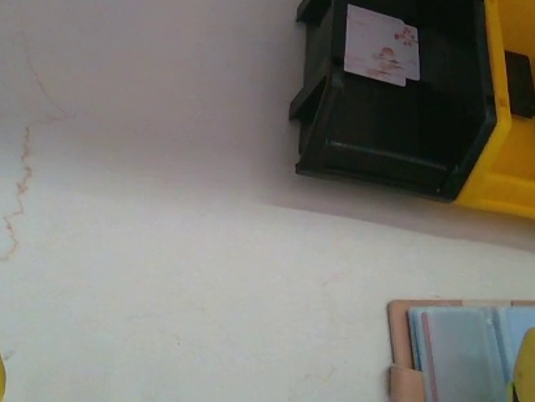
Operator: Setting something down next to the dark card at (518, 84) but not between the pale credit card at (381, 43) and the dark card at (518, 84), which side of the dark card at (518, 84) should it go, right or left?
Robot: Right
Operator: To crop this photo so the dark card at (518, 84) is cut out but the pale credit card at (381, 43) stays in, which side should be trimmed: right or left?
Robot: Right
